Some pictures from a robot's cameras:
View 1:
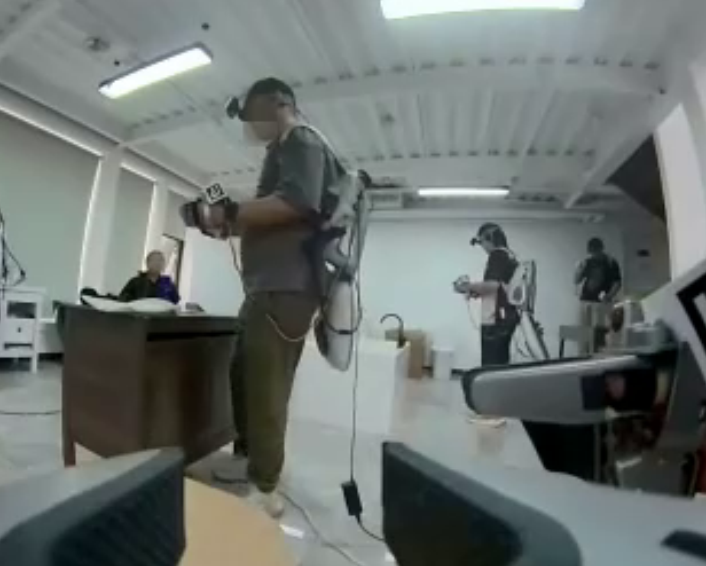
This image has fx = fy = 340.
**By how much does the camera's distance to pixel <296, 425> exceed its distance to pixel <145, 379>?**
Around 1.28 meters, I think.

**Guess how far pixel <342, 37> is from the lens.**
I'd say 2.27 meters.

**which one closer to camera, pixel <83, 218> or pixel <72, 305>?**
Pixel <72, 305>, it seems.

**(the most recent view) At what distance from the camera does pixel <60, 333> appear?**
About 2.74 meters.

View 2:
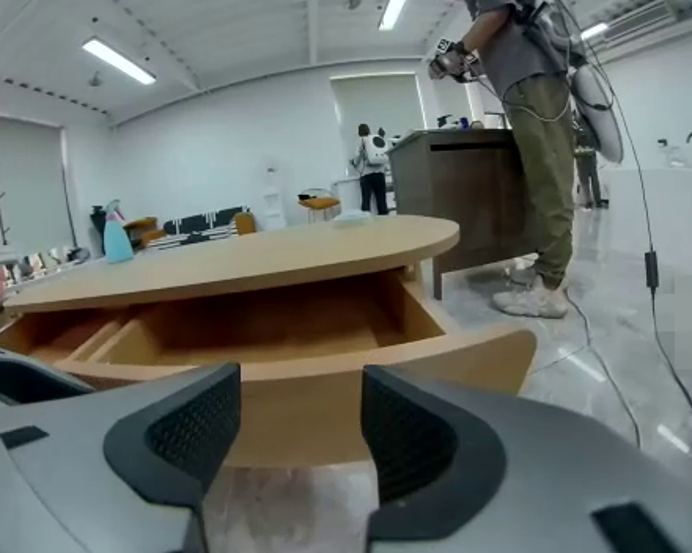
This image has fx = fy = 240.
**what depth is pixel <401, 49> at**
The depth is 2.75 meters.

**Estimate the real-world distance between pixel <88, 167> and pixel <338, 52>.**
The distance is about 4.24 meters.

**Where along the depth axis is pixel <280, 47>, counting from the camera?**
2.29 meters, roughly.

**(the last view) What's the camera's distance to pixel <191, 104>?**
2.60 meters.

